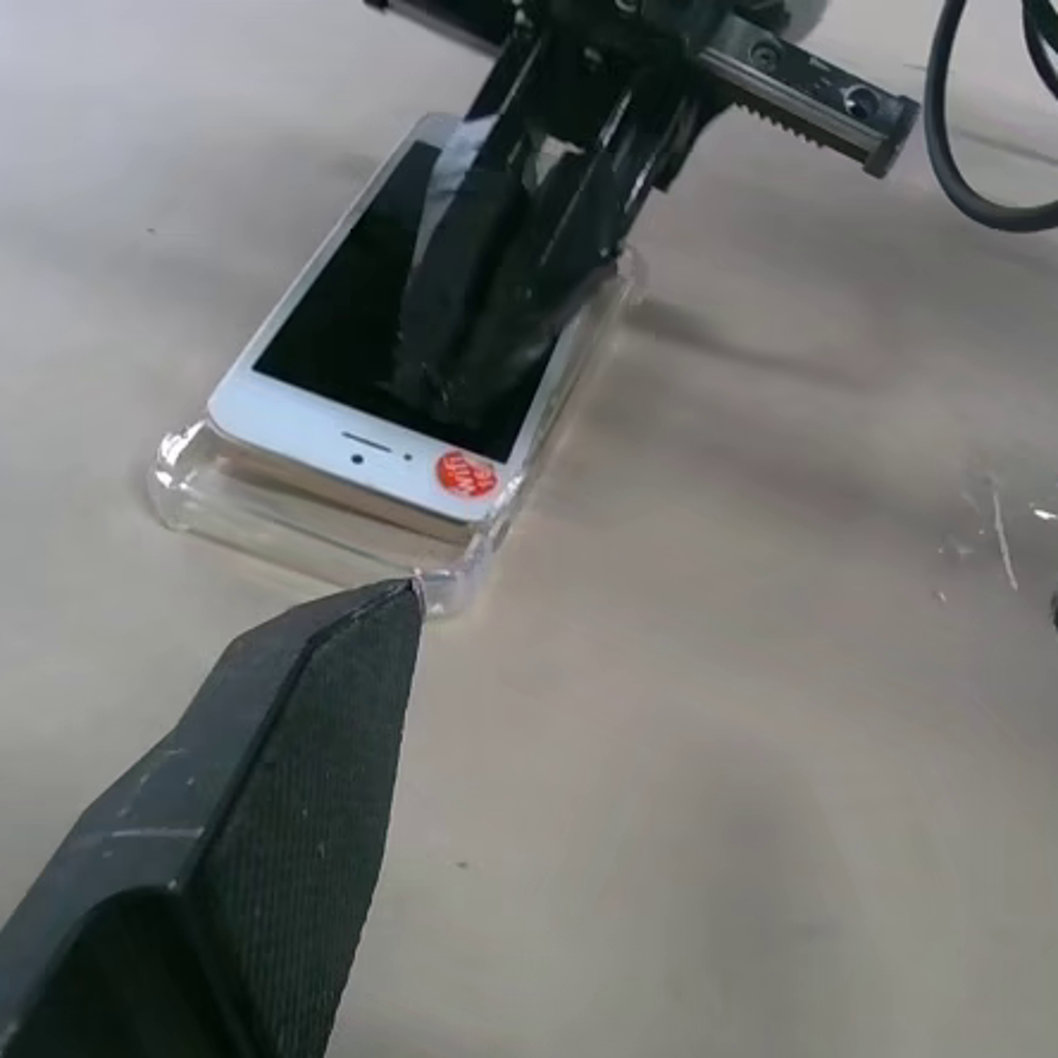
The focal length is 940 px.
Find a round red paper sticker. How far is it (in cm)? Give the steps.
Location: (461, 475)
Edges: (437, 463), (491, 487)
Size in pixels = sqrt((491 - 437)^2 + (487 - 463)^2) = 59 px
True size ≈ 1.1 cm
Distance from the camera = focal length * true size / size in pixels = 940 * 1.1 / 59 = 17.5 cm
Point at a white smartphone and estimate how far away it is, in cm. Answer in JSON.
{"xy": [303, 399], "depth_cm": 17.2}
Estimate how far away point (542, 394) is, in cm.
18.9
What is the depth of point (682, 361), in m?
0.22
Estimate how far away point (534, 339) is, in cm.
16.8
